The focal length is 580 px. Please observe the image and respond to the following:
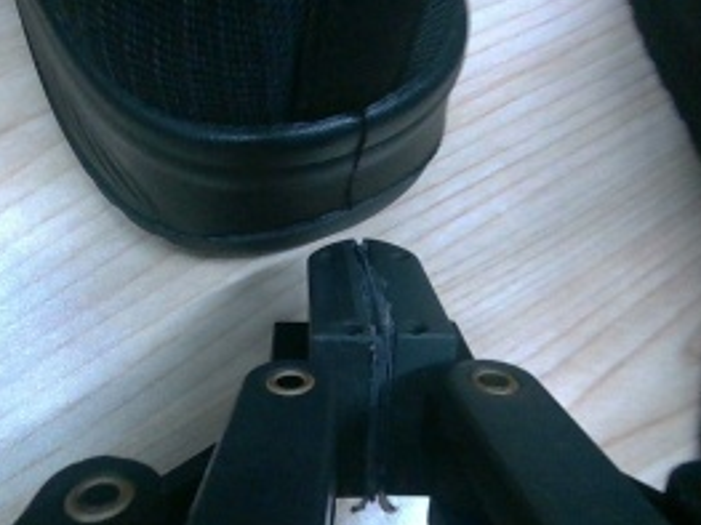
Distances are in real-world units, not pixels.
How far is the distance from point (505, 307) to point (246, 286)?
0.187 ft

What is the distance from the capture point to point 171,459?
4.26 inches

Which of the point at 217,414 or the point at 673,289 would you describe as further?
the point at 673,289

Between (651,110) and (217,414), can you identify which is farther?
(651,110)

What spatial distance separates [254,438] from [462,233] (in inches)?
3.37

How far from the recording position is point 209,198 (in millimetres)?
105

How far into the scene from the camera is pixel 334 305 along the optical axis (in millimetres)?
85

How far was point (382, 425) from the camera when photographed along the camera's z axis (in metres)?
0.08

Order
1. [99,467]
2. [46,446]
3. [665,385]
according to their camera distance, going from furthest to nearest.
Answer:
[665,385], [46,446], [99,467]

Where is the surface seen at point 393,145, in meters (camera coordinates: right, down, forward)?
(0.008, -0.022, 0.112)

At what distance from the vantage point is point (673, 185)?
0.495ft

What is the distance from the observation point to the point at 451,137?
0.475 feet

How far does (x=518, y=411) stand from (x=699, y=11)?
130mm

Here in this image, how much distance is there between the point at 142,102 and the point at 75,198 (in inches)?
1.63

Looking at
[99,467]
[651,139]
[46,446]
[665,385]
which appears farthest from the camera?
[651,139]

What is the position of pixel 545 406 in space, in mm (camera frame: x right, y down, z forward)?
(23, 17, 70)

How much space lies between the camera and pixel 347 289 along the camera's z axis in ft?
0.29

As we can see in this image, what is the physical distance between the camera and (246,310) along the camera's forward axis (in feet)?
0.40

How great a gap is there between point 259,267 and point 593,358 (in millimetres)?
75

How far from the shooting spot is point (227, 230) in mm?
115

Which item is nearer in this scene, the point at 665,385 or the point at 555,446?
the point at 555,446

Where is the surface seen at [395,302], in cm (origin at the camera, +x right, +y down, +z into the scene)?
(0.6, 0.6, 8.5)

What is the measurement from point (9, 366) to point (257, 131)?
0.224ft
